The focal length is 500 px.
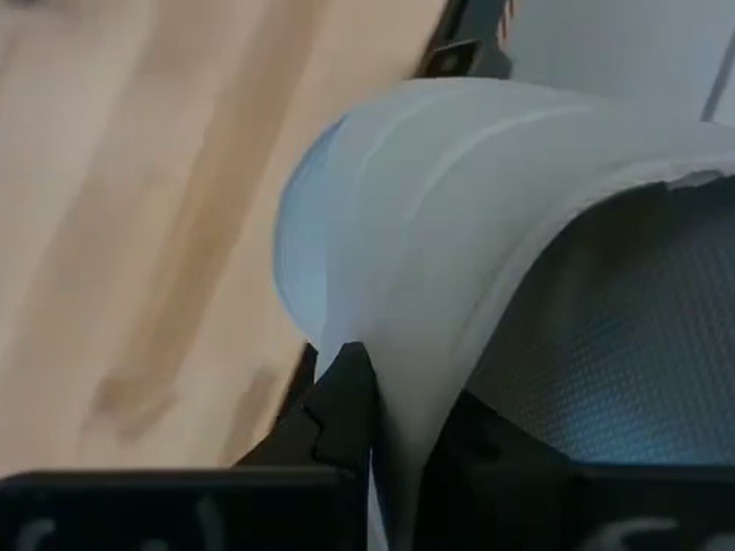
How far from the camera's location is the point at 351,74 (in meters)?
0.283

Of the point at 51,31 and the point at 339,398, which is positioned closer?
the point at 339,398

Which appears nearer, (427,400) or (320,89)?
(427,400)

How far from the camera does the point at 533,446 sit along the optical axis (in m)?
0.065

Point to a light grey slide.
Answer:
[480, 199]

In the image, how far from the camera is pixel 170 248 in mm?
243

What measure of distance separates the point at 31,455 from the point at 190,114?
0.182 meters

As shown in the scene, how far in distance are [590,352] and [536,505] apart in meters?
0.099

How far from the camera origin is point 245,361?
27.3 cm

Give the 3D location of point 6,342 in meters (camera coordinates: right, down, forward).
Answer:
(-0.163, 0.030, 0.210)

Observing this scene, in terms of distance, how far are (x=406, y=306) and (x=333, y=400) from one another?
2.3 centimetres

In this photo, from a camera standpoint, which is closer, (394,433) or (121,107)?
(394,433)

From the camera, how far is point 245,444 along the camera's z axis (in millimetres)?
280

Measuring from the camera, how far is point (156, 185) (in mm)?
236

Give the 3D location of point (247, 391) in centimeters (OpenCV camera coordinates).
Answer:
(-6.9, 6.6, 27.6)

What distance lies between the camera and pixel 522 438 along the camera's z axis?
66mm

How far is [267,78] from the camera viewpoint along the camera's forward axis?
0.258 metres

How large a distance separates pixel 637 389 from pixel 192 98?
0.223 metres
